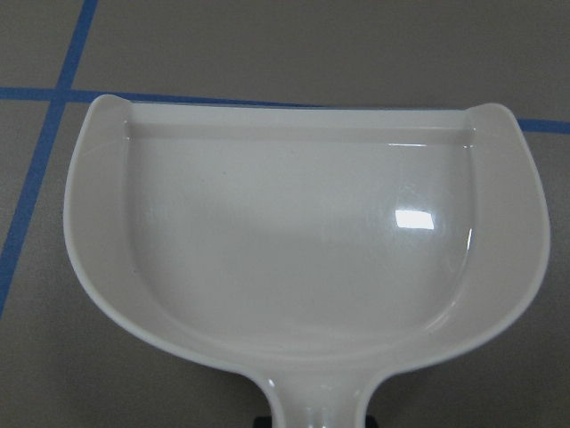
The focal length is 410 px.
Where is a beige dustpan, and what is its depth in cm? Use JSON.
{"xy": [295, 242], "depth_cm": 22.8}
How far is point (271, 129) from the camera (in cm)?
24.8
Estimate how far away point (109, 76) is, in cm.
27.7
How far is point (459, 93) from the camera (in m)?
0.28
